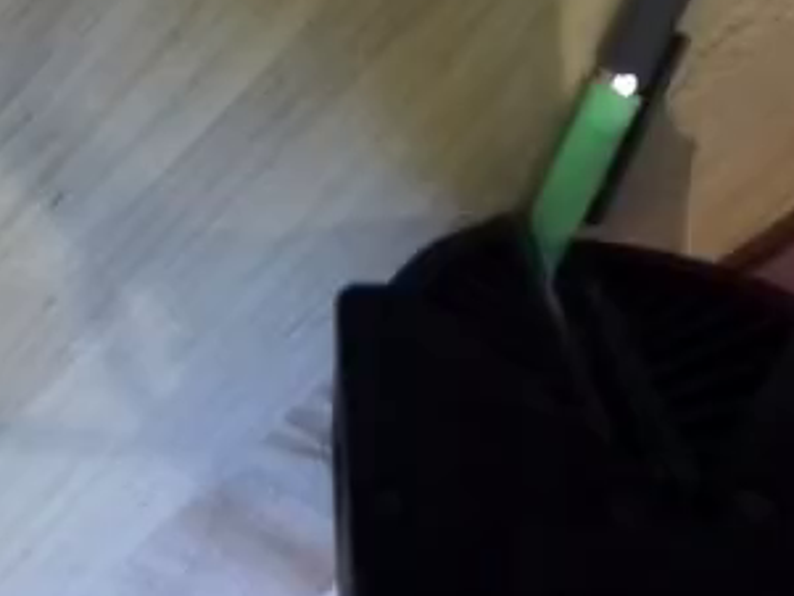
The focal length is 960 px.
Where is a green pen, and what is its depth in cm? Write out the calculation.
Position in the image: (597, 125)
Edge pixels: (582, 86), (642, 113)
Size in pixels = sqrt((642 - 582)^2 + (113 - 86)^2) = 66 px
Real size: about 1.3 cm
Distance from the camera = focal length * real size / size in pixels = 960 * 1.3 / 66 = 18.9 cm
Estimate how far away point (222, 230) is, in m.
0.194
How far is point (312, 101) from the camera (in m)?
0.187
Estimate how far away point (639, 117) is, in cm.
19.7
